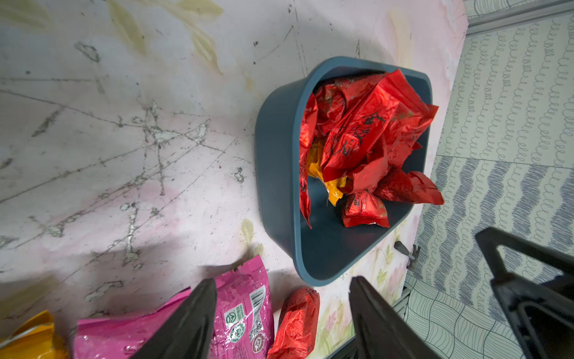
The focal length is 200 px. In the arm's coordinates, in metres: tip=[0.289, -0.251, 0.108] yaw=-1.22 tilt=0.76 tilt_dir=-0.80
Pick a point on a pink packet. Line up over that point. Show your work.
Pink packet: pixel (244, 329)
Spot straight below the gripper: (209, 225)
Gap right in the picture: about 0.013 m
Gap up in the picture: about -0.083 m
Picture right, in the arm's axes = (cos(yaw), sin(yaw)) = (cos(-1.22), sin(-1.22)) = (0.344, -0.939)
Picture up, in the arm's axes = (-sin(yaw), cos(yaw)) = (0.939, 0.344)
Move = gap right * picture right + gap up * picture up = 0.013 * (0.344, -0.939) + (-0.083) * (0.939, 0.344) = (-0.073, -0.041) m
Target = tip + move = (0.289, -0.251) + (-0.073, -0.041) = (0.216, -0.292) m
Length of the move = sqrt((-0.073)^2 + (-0.041)^2) = 0.084 m
Lined up already (within 0.02 m)? 0.084 >= 0.02, so no
